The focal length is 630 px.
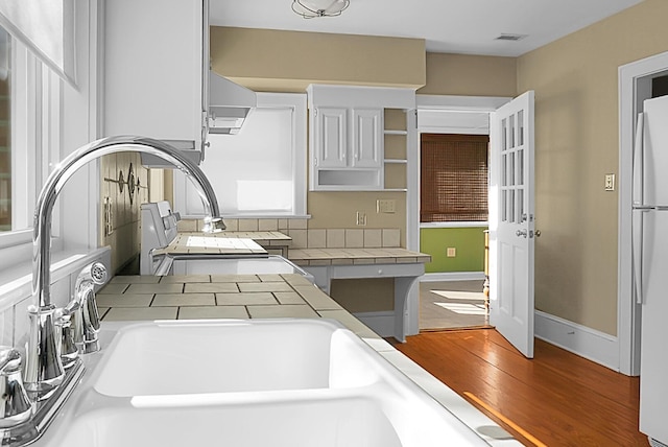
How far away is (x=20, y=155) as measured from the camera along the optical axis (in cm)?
164

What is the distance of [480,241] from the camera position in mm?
8648

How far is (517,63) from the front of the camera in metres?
5.39

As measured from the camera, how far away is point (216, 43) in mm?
4520

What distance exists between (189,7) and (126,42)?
0.23 meters

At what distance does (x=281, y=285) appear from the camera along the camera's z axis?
2008mm

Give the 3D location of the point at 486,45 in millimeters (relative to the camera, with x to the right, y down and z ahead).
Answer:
(1204, -1401, 4969)

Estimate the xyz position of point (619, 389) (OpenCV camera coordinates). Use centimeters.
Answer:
(172, 99, 379)

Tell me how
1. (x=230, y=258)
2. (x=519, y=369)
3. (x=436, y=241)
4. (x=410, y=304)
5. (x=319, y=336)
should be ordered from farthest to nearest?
(x=436, y=241) > (x=410, y=304) > (x=519, y=369) > (x=230, y=258) > (x=319, y=336)

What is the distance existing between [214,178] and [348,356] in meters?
3.94

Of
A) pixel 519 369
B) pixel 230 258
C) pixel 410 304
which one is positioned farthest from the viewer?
pixel 410 304

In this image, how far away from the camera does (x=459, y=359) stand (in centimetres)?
443

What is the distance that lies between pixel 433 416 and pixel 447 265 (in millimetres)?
7943

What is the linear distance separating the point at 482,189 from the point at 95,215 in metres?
7.47

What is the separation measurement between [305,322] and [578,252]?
12.3ft

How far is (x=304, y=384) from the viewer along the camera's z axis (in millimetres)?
1349

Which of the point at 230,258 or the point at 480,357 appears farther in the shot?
the point at 480,357

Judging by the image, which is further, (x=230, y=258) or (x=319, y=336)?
(x=230, y=258)

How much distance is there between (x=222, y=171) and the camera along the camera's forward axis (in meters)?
4.94

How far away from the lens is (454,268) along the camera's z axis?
338 inches

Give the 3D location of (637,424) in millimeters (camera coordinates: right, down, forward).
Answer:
(1534, 1016, 3193)

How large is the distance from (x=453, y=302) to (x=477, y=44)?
3009mm

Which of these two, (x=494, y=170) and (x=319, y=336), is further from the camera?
(x=494, y=170)
